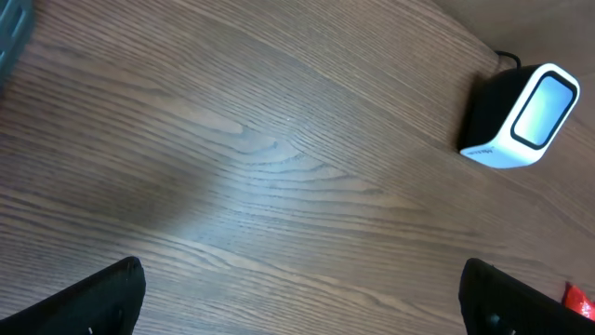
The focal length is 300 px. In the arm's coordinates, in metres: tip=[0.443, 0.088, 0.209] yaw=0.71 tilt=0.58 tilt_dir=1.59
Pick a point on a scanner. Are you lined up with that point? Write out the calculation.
Scanner: pixel (521, 117)
Spot straight below the gripper: (212, 198)
Offset right in the picture: about 0.343 m
Offset up in the picture: about 0.091 m
Picture right, in the arm's axes = (cos(yaw), sin(yaw)) = (cos(0.71), sin(0.71)) = (0.758, 0.652)
Picture up, in the arm's axes = (-sin(yaw), cos(yaw)) = (-0.652, 0.758)
Move = offset right * picture right + offset up * picture up = 0.343 * (0.758, 0.652) + 0.091 * (-0.652, 0.758) = (0.201, 0.293) m
Target = tip + move = (0.443, 0.088) + (0.201, 0.293) = (0.644, 0.381) m
Length of the move = sqrt(0.201^2 + 0.293^2) = 0.355 m
Lined up (within 0.02 m)? 0.355 >= 0.02, so no
